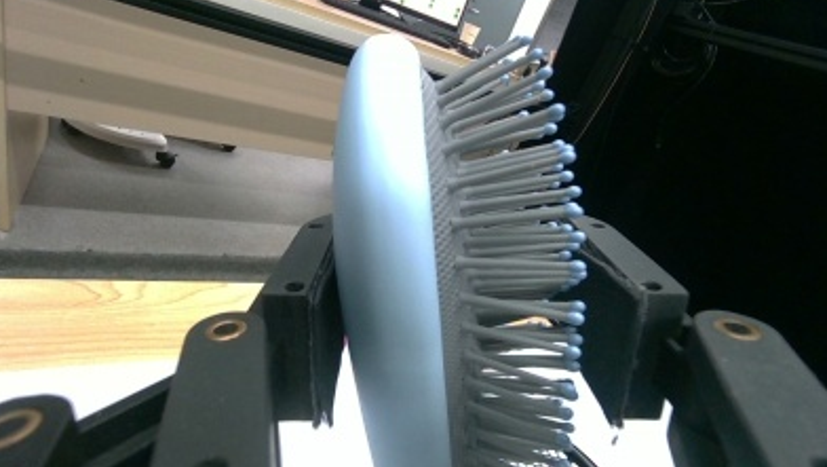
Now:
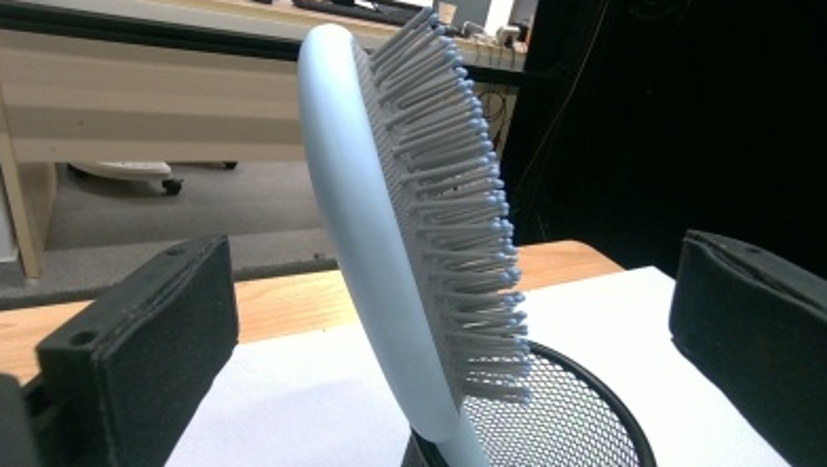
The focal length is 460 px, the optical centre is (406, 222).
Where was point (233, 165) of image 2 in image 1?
[231, 149]
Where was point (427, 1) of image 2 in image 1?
[453, 18]
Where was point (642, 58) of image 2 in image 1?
[656, 111]
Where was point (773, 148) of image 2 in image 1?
[772, 223]
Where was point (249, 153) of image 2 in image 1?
[251, 139]
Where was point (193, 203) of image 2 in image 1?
[183, 180]
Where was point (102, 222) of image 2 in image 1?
[86, 185]
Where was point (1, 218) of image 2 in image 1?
out of view
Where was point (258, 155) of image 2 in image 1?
[259, 143]
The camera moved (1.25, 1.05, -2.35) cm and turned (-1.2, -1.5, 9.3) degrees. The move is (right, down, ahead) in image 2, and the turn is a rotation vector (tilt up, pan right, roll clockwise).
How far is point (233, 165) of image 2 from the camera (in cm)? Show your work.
Match in image 1: (231, 149)
Lens distortion: small
Without the rotation = (231, 149) rotated by (1.2, 1.5, -9.3) degrees = (234, 168)
Shift in y = 168 - 165 = 3 px, too small to triangulate
Depth: about 205.5 cm
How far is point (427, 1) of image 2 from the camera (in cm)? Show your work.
Match in image 1: (453, 18)
Lens distortion: small
Without the rotation = (453, 18) rotated by (1.2, 1.5, -9.3) degrees = (431, 0)
Shift in x = 431 - 427 = 4 px, too small to triangulate
Depth: about 165.1 cm
